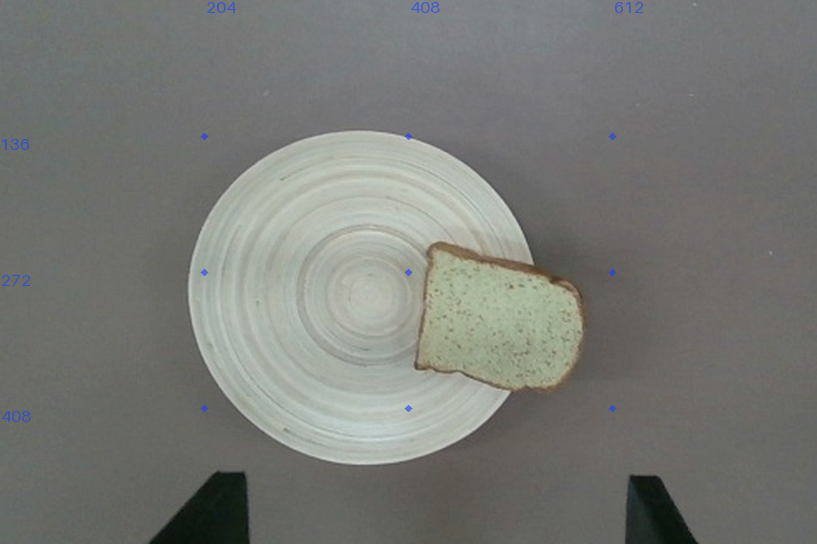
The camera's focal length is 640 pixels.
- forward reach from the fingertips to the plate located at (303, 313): 41.4 centimeters.
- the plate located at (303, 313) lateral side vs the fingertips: Left.
